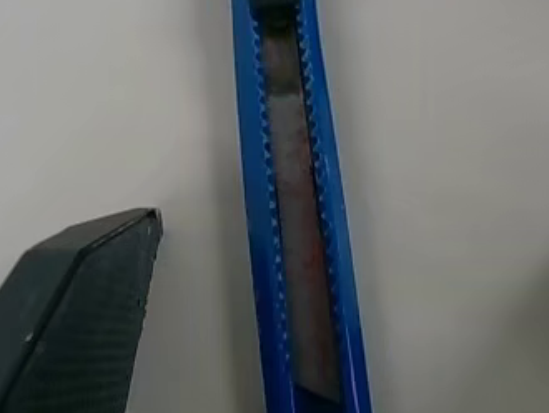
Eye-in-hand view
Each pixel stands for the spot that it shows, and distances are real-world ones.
Input: Find the distance between point (x=218, y=97) and point (x=494, y=365). A rough figure will do. Use a full sentence.
Output: Measured in 3D, the distance from point (x=218, y=97) to point (x=494, y=365) is 63 mm.
Input: Please report the distance between the lens and point (x=486, y=195). A rough figure will do. Use a full sentence.
Output: Point (x=486, y=195) sits 103 mm from the camera.
Input: depth from camera for point (x=390, y=335)
A rough figure will do. Use a full sentence.
Output: In camera coordinates, point (x=390, y=335) has a depth of 96 mm.
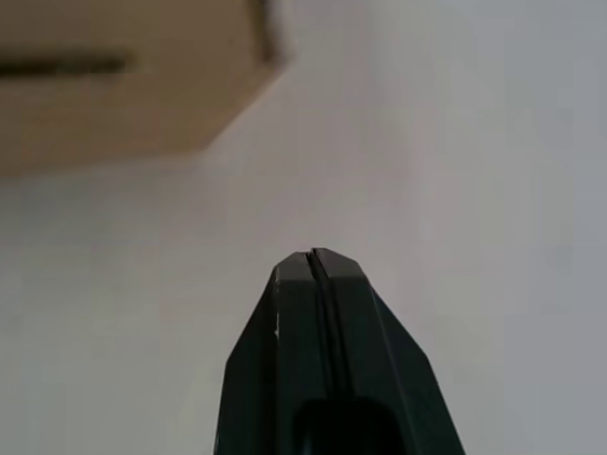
Input: Find the distance between point (x=331, y=338) and point (x=367, y=305). A rough figure will do. Use a full sentence.
Output: Measured in 3D, the distance from point (x=331, y=338) to point (x=367, y=305) is 8 mm.
Input: Please report the distance between the lens and point (x=325, y=360). A rough figure will do. Use a full sentence.
Output: Point (x=325, y=360) sits 62 mm from the camera.
Input: depth from camera for point (x=367, y=305)
A rough figure will do. Use a full sentence.
Output: In camera coordinates, point (x=367, y=305) has a depth of 68 mm.
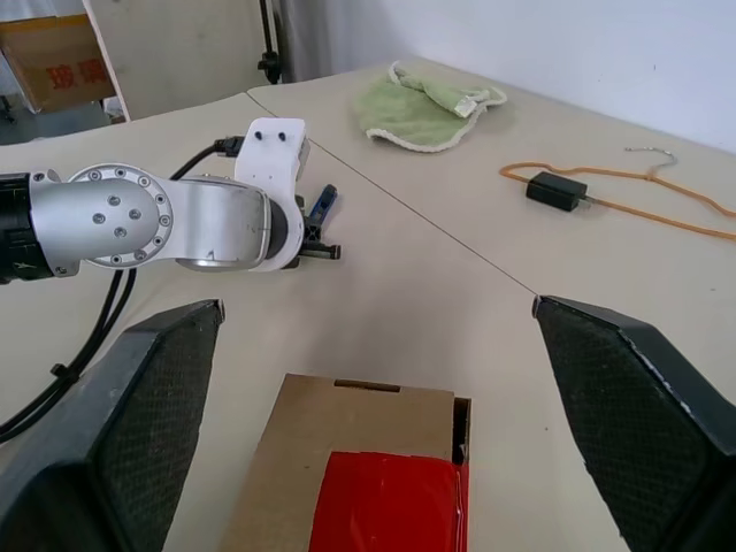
Input: Find the distance between point (x=531, y=98) and point (x=518, y=136). A rough figure will do. Use a full sentence.
Output: Measured in 3D, the distance from point (x=531, y=98) to point (x=518, y=136) is 158 mm.
Input: Please report the distance between the lens and point (x=152, y=216). A rough figure will do. Use a full sentence.
Output: Point (x=152, y=216) sits 246 mm from the camera.
Input: depth from camera for point (x=299, y=335)
A rough figure will do. Use a full sentence.
Output: In camera coordinates, point (x=299, y=335) has a depth of 340 mm.
